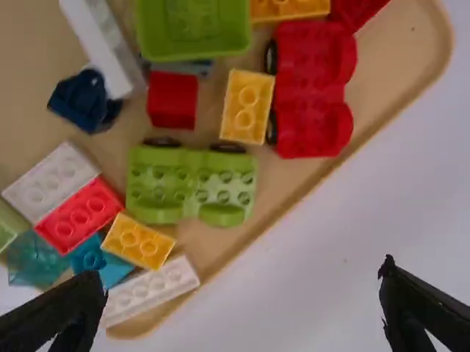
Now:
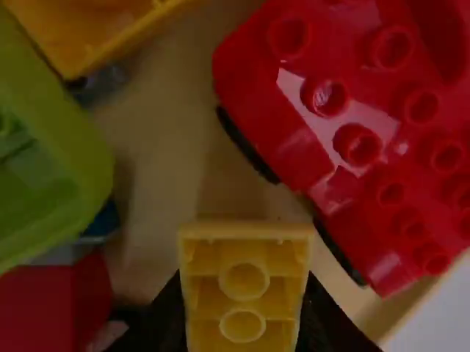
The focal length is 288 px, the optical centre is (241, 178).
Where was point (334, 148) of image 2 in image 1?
[300, 83]
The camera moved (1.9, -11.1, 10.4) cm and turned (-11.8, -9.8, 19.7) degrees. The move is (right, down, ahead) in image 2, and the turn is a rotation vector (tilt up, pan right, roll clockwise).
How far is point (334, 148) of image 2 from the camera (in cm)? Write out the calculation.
Match in image 1: (300, 83)
Lens distortion: small
With the camera's turn undone = (300, 83) rotated by (11.8, 9.8, -19.7) degrees = (309, -20)
Parallax in y = -20 − 148 = -168 px
Pixels from centre = -20 − 178 = -198 px
Depth = (focal length × move down − pixels from centre × move ahead) ÷ parallax = (288 × (-11.1) − (-198) × 10.4) ÷ (-168) = (-3196.8 − (-2059.2)) ÷ (-168) = -1137.6 ÷ (-168) = 6.8 cm
